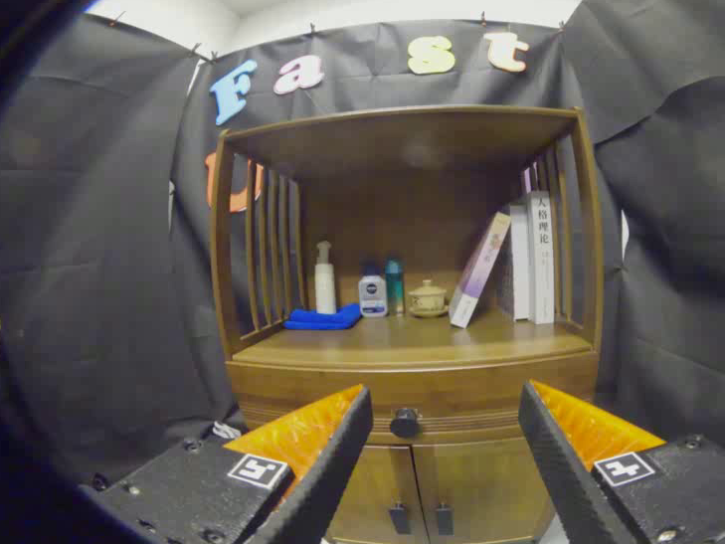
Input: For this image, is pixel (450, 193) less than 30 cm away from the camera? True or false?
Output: false
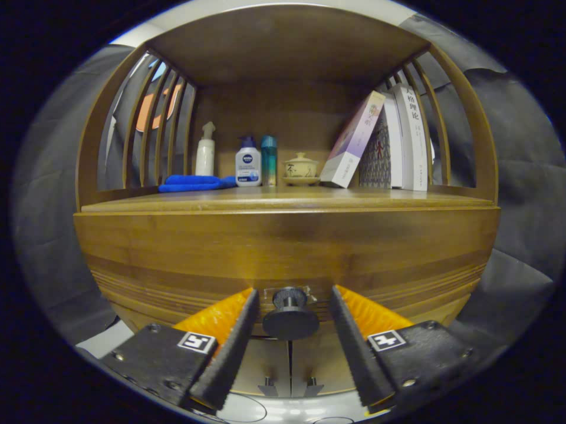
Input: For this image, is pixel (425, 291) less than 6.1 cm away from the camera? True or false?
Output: false
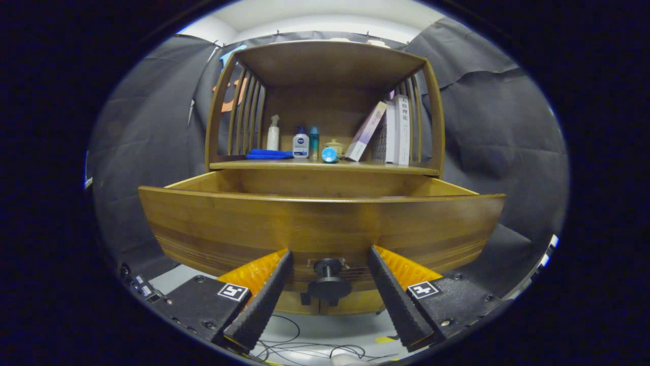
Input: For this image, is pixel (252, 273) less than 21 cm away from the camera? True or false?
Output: true
